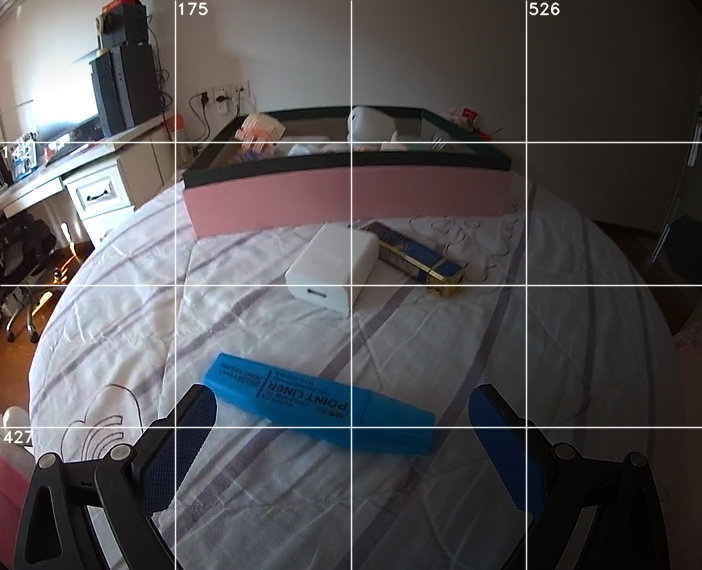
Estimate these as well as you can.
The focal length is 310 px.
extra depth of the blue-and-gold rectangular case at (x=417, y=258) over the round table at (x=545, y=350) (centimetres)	4
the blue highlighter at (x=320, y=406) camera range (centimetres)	11
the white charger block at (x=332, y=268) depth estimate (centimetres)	17
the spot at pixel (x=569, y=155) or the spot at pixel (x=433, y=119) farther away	spot at pixel (x=569, y=155)
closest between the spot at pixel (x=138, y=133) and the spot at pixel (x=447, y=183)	spot at pixel (x=447, y=183)
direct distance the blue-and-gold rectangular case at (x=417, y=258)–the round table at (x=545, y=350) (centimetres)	10
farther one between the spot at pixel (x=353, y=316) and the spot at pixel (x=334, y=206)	spot at pixel (x=334, y=206)
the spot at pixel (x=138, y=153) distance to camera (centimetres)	84
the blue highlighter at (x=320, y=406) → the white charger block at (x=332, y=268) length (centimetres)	8
